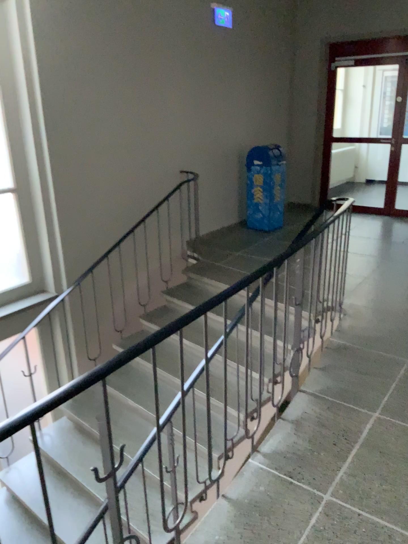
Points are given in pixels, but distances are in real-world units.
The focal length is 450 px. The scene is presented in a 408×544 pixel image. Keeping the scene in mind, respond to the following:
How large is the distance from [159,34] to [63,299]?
2802 millimetres

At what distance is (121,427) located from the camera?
340 centimetres

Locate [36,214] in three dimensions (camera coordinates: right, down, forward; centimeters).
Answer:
(-146, -45, 397)

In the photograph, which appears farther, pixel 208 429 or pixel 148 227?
pixel 148 227

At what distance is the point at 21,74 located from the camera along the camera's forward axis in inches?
142

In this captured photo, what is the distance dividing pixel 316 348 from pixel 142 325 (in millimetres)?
2029

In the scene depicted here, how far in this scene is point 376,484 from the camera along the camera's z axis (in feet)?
6.53

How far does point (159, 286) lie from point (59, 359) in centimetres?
120

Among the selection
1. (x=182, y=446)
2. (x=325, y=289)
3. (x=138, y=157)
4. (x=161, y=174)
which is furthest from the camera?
(x=161, y=174)

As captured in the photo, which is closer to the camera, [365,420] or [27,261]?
[365,420]

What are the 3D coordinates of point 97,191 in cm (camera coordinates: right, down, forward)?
(-100, -71, 429)

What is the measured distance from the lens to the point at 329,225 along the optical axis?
3.02m

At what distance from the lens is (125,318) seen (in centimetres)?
453

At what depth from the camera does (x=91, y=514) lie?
10.7 feet

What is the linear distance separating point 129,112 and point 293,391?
3104 millimetres

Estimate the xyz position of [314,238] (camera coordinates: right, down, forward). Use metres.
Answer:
(0.65, -0.16, 2.66)

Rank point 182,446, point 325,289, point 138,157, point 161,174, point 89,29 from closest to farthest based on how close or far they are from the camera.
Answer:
point 182,446 → point 325,289 → point 89,29 → point 138,157 → point 161,174

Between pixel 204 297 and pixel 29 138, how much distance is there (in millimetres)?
2078

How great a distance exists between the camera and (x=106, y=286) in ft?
14.7

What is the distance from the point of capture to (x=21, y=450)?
3.74 metres

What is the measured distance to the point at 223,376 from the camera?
216 cm

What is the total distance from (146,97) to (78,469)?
11.4 ft

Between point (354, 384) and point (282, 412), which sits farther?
point (354, 384)
